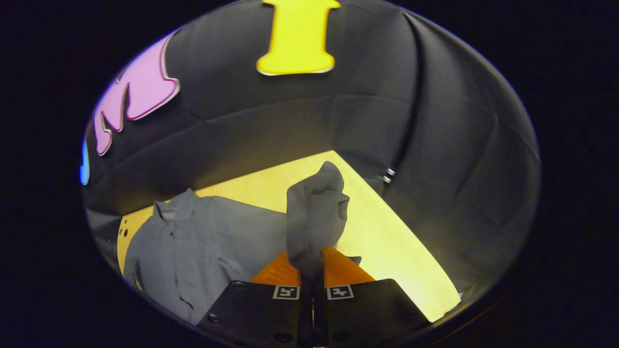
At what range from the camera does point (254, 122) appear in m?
0.33

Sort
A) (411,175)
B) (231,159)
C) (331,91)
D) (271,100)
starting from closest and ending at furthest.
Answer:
(271,100) → (331,91) → (231,159) → (411,175)

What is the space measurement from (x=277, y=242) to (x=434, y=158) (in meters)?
0.56

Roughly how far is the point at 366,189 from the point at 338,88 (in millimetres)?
311

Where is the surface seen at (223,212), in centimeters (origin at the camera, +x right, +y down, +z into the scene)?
(-21.7, 9.7, 33.8)

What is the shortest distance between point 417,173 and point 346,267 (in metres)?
0.57

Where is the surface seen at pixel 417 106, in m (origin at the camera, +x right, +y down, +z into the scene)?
(0.364, -0.279, 0.381)

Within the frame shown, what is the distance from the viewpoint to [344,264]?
9.6 centimetres

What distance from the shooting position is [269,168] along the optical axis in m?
0.50

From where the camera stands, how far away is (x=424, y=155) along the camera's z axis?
0.44 meters

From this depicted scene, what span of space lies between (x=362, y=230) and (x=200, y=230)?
0.36 metres

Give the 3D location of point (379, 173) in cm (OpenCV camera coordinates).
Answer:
(30.2, -2.4, 62.6)

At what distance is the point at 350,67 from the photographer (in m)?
0.29

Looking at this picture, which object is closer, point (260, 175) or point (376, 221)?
point (376, 221)

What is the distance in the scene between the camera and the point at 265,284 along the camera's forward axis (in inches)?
2.62

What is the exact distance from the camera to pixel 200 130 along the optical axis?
0.28 metres

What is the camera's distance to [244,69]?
0.692 ft

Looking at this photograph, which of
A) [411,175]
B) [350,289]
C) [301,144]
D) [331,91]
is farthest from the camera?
[411,175]

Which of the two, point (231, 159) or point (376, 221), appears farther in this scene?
point (231, 159)

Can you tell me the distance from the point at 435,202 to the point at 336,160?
1.486 ft

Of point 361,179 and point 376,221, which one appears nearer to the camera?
point 376,221

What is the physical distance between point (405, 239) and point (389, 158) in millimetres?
405

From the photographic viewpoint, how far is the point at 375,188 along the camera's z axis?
0.67 metres
